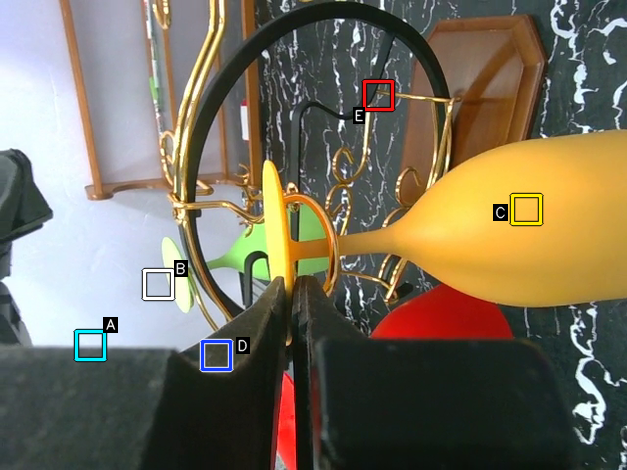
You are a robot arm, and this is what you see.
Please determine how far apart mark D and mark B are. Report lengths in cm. 88.0 centimetres.
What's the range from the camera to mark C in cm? 14.4 centimetres.
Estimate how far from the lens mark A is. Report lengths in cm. 83.1 centimetres.
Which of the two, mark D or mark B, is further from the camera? Mark B.
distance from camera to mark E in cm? 47.5 centimetres.
